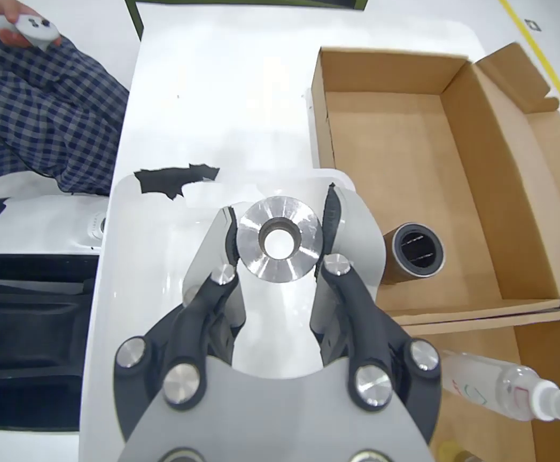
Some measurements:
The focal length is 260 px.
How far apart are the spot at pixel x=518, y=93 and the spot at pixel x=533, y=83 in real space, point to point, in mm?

Approx. 24 millimetres

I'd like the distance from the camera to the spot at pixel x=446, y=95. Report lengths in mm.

Approx. 352 millimetres

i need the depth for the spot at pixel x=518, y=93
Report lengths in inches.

Approx. 13.9 inches

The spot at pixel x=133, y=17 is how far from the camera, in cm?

Approx. 67.2 centimetres

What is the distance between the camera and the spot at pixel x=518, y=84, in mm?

Approx. 338 millimetres

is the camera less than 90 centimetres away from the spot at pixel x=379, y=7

No

